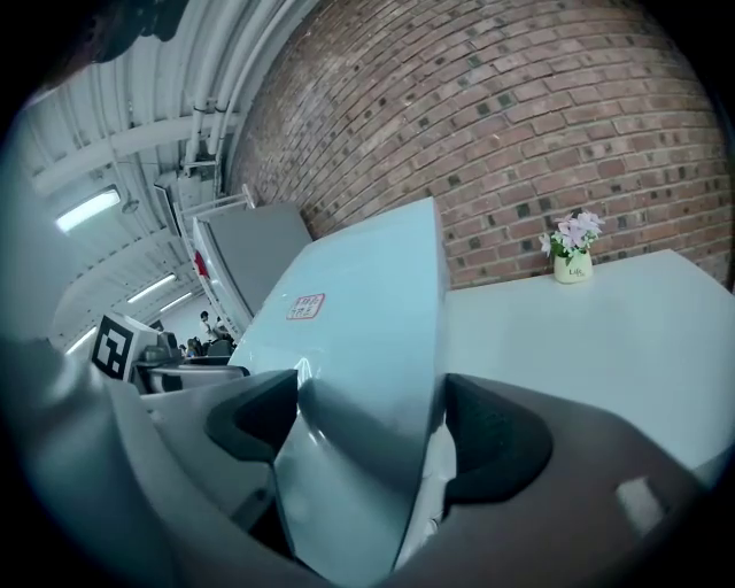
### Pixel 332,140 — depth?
26.1 in

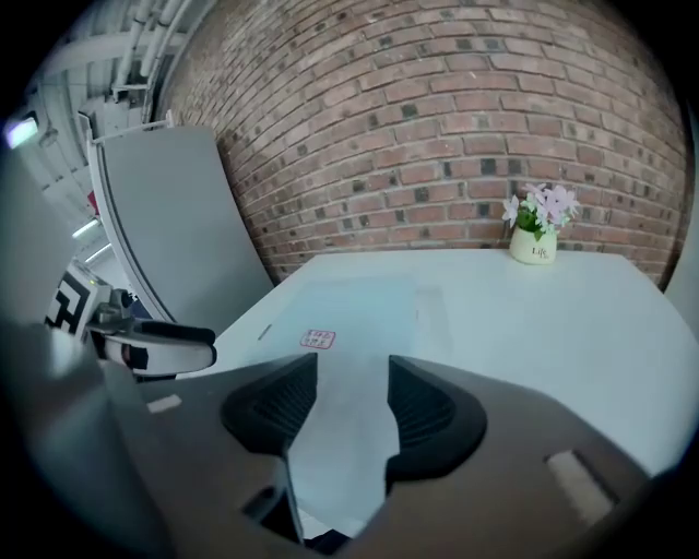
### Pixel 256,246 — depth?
33.8 in

